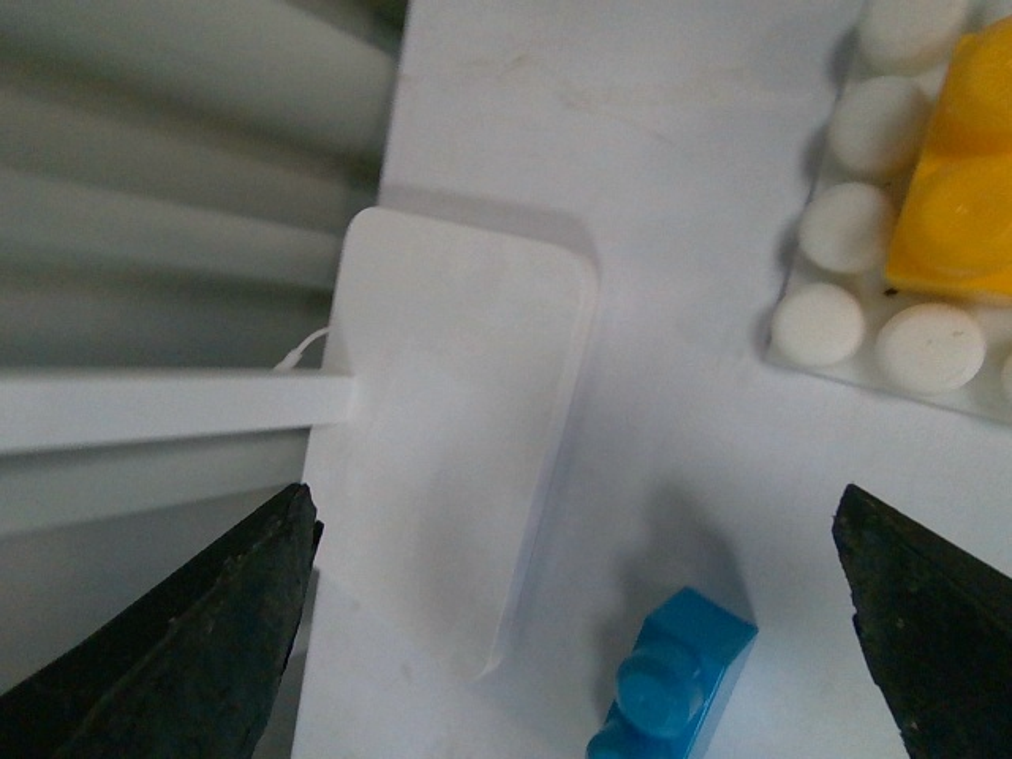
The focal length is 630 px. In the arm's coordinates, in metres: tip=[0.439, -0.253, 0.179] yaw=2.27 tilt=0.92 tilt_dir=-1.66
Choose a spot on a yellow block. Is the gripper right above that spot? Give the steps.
Yellow block: pixel (951, 249)
Where the gripper would land: (837, 475)
Error right in the image ≈ 0.043 m
Error up in the image ≈ 0.057 m
Image right, in the arm's axes = (cos(yaw), sin(yaw)) = (cos(2.27), sin(2.27)) = (-0.644, 0.765)
Image up, in the arm's axes = (-sin(yaw), cos(yaw)) = (-0.765, -0.644)
Move = error right × image right + error up × image up = 0.043 × (-0.644, 0.765) + 0.057 × (-0.765, -0.644) = (-0.071, -0.004) m
Target = tip + move = (0.439, -0.253) + (-0.071, -0.004) = (0.368, -0.257) m
Distance to move = √((-0.071)² + (-0.004)²) = 0.071 m
Lined up (within 0.02 m)? 0.071 ≥ 0.02, so no
